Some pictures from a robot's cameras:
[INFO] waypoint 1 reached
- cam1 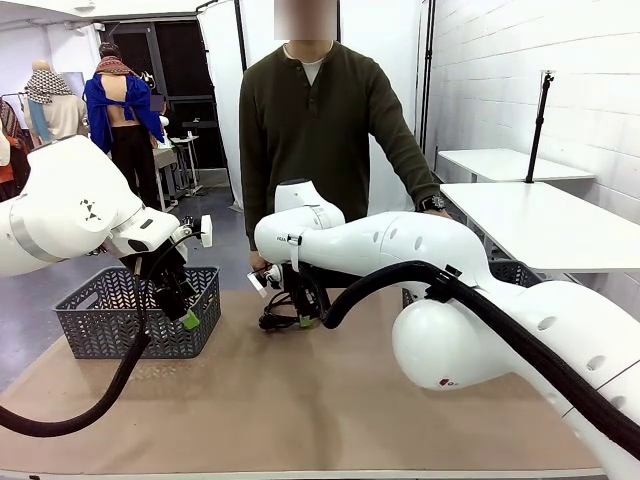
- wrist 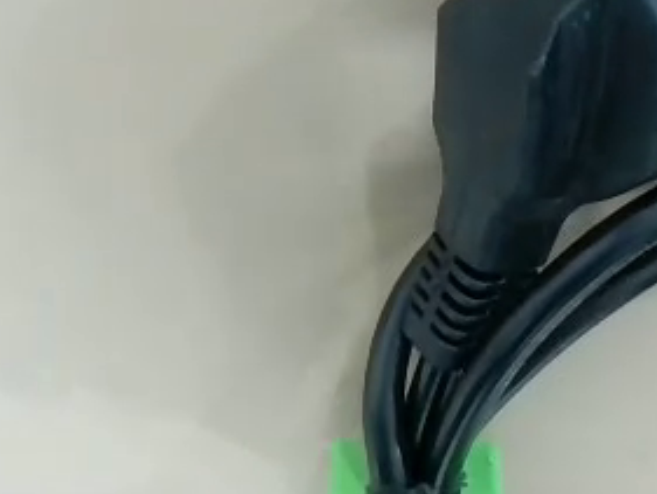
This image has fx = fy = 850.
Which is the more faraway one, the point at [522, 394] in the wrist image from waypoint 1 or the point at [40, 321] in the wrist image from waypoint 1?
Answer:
point at [40, 321] in the wrist image from waypoint 1
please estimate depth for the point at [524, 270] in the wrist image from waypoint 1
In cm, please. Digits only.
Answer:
11.8
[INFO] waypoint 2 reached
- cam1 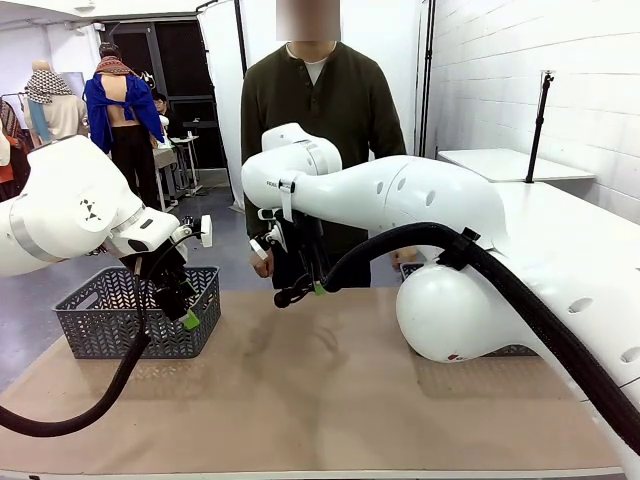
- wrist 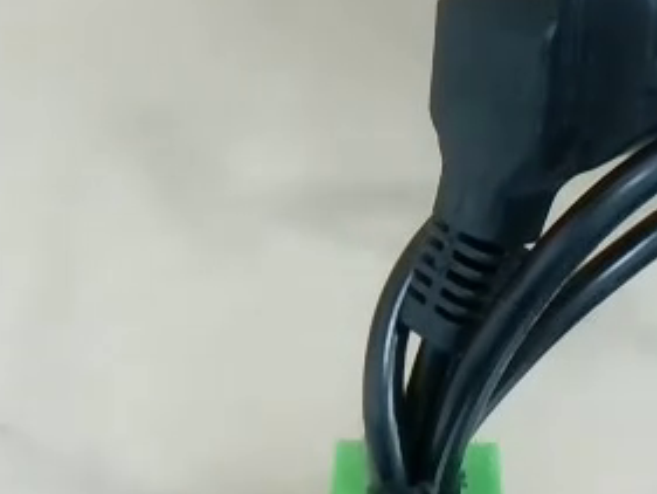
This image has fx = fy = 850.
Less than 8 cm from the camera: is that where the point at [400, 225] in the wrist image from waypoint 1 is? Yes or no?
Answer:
no
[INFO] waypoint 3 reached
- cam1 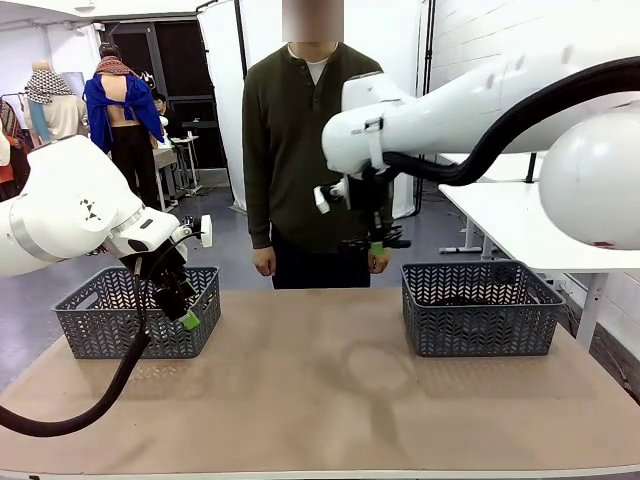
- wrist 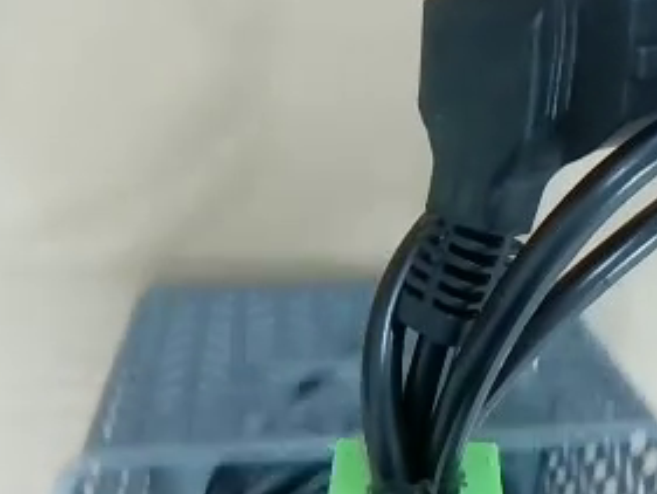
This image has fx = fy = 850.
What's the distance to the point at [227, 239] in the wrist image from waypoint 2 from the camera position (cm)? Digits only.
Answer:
32.1
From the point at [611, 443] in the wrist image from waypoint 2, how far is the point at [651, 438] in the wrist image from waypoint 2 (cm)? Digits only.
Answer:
1.6
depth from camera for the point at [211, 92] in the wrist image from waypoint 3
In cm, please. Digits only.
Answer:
35.2
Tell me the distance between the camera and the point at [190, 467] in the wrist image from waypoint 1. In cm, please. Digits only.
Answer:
18.7
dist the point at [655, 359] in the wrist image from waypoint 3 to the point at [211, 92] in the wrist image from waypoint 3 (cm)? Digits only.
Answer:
23.4
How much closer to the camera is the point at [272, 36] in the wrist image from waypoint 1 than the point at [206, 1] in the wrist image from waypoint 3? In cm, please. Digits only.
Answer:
19.0
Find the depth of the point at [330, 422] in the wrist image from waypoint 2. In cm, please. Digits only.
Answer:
34.8
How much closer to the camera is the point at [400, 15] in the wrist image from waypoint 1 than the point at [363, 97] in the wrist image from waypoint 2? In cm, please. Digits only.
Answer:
13.9
